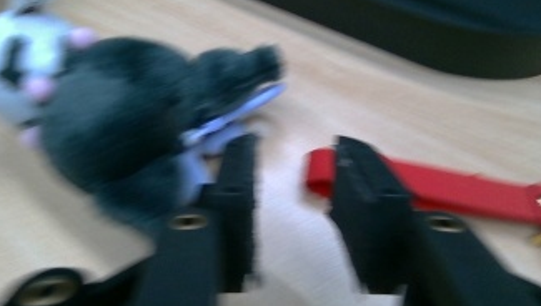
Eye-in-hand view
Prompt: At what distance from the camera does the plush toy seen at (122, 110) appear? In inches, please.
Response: 4.7 inches

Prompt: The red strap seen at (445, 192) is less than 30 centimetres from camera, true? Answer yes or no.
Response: yes

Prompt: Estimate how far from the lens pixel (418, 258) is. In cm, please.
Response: 6.8 centimetres

